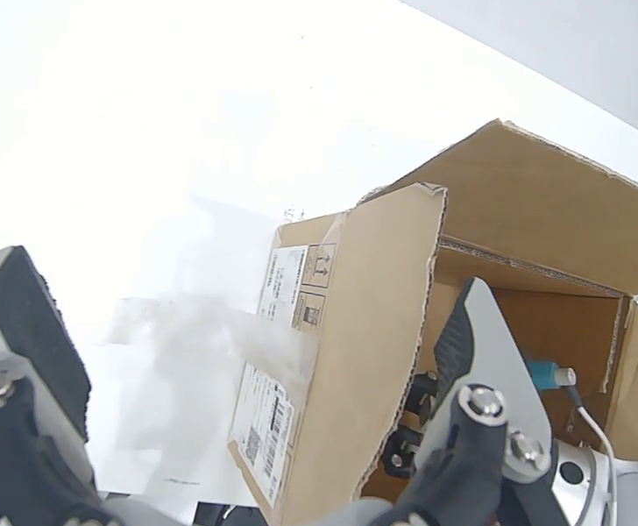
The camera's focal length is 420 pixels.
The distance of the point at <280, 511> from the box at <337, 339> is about 13 cm.
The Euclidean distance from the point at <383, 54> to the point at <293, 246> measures 27 cm.
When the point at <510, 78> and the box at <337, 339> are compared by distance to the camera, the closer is the box at <337, 339>.
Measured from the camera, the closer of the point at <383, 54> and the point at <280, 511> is the point at <280, 511>.
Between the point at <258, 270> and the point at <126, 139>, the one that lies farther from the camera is the point at <258, 270>.
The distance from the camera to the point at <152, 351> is 39 cm.
